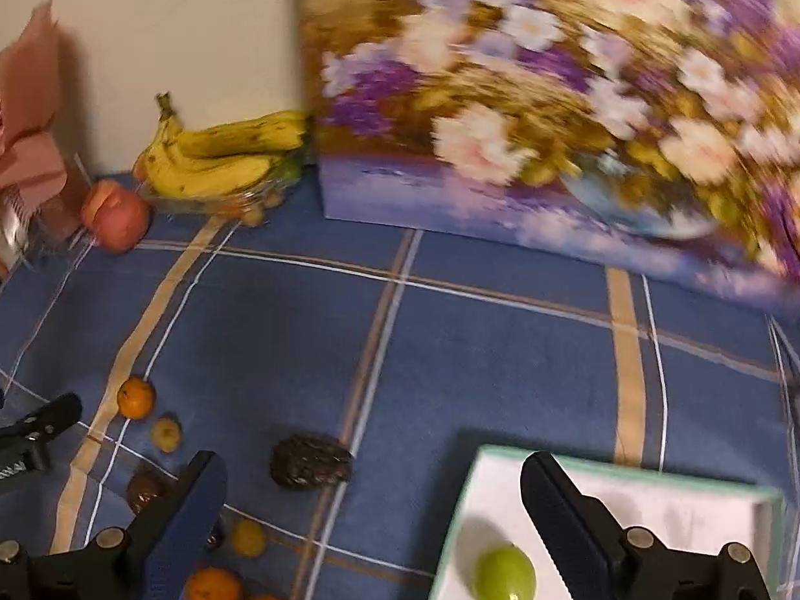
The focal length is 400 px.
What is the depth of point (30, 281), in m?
0.432
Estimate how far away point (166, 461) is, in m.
0.284
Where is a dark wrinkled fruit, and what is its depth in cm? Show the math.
Location: (306, 461)
Edge pixels: (272, 458), (351, 468)
Span in pixels = √((351 - 272)² + (468 - 458)²) = 80 px
Real span ≈ 5.4 cm
Depth = focal length × real span / span in pixels = 400 × 5.4 / 80 = 27.0 cm
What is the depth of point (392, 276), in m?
0.352
